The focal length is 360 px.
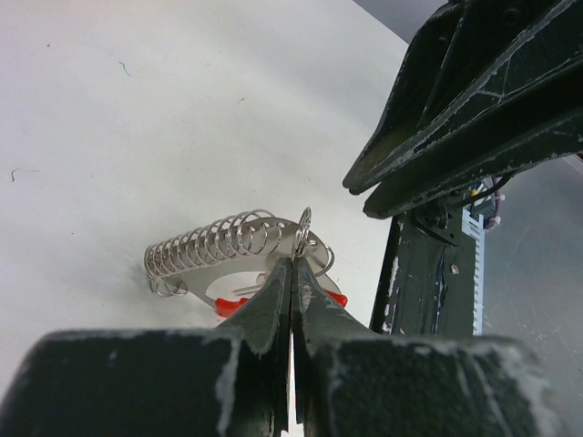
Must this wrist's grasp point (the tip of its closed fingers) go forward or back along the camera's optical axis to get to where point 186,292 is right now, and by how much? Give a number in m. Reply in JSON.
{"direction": "forward", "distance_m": 0.109}

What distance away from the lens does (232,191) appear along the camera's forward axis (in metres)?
0.32

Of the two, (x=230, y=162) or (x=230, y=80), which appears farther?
(x=230, y=80)

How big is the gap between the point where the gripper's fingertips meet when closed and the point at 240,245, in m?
0.04

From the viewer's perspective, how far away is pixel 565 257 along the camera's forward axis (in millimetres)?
527

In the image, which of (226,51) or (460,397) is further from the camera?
(226,51)

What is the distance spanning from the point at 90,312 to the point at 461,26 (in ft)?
0.85

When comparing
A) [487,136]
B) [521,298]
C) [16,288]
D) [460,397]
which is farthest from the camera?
[521,298]

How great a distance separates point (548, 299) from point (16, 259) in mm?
574

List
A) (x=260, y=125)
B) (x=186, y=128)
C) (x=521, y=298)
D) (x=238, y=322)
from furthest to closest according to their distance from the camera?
(x=521, y=298) → (x=260, y=125) → (x=186, y=128) → (x=238, y=322)

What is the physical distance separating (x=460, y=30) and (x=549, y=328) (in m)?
0.46

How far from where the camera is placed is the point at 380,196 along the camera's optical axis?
146 mm

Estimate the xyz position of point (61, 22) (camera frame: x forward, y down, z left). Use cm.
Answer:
(30.8, -17.1, 20.6)

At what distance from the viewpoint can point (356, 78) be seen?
18.72 inches

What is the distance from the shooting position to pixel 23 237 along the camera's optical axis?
23.2 centimetres

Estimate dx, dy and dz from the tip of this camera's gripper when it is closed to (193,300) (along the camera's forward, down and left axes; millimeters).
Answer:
(116, 43, 75)

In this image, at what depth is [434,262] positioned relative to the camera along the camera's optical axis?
0.40m

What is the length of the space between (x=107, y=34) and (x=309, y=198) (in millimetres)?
243

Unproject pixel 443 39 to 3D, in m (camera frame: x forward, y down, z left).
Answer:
(0.144, -0.073, -0.060)

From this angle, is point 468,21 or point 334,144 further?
point 334,144

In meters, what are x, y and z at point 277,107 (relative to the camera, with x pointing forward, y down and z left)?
(0.386, -0.119, 0.021)

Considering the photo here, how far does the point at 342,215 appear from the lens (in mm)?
367

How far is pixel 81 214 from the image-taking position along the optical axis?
10.00 inches

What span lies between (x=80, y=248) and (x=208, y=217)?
0.10 m

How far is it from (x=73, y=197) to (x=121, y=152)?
5.3 centimetres

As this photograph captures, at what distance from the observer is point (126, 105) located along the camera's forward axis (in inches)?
11.98

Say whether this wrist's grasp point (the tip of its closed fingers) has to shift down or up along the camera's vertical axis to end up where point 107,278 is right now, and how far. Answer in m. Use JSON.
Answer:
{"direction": "down", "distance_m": 0.023}
